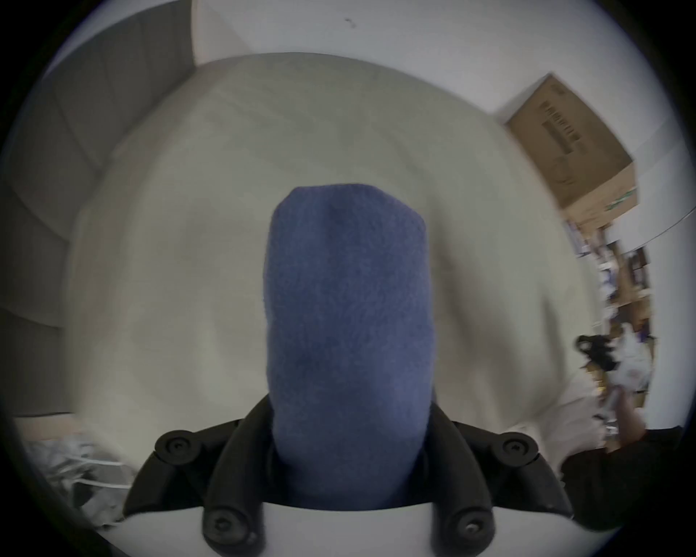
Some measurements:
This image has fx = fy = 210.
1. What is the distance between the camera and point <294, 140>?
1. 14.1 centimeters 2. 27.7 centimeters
2.
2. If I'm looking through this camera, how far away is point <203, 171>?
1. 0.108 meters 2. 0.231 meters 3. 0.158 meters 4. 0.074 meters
2.
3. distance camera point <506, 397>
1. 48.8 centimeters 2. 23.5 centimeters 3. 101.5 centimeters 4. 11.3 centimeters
2.
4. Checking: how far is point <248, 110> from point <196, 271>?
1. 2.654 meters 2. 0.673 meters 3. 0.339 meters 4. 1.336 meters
3.
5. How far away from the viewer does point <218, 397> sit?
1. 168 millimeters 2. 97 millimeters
1.
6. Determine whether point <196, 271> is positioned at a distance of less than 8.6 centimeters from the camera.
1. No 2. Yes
1.
